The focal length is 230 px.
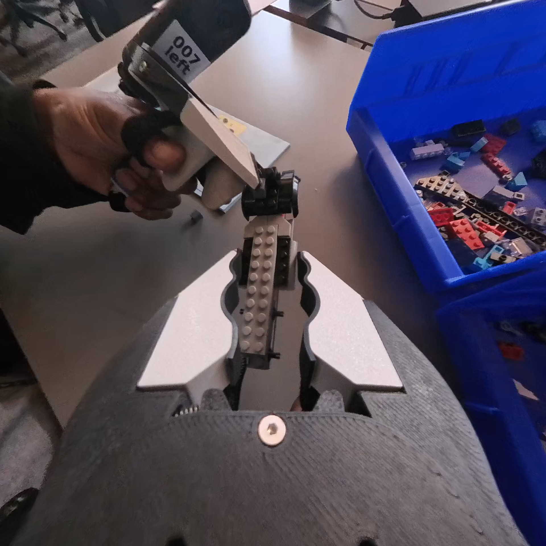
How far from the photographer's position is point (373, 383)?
6.4cm

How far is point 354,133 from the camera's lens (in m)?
0.24

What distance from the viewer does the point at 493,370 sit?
13.9 centimetres

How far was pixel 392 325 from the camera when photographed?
8.4 centimetres

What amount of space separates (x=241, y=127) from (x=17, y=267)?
0.32 meters

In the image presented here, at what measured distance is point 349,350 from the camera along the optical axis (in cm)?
7.3

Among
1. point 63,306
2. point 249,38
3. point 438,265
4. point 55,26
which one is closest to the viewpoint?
point 438,265

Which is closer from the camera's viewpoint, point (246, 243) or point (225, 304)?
point (225, 304)

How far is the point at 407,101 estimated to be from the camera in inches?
9.34

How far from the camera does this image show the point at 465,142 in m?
0.26

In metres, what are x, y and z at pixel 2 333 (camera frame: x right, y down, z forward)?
(-0.277, 0.062, 0.235)

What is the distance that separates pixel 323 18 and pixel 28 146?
482 millimetres

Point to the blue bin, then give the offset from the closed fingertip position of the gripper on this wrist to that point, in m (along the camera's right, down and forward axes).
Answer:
[384,183], offset (0.102, -0.067, 0.055)

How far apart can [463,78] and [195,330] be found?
340 millimetres

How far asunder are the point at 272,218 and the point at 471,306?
142 millimetres

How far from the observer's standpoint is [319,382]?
0.239ft

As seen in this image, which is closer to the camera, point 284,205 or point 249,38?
point 284,205

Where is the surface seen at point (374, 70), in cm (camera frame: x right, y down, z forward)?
(9.3, -18.5, 20.9)
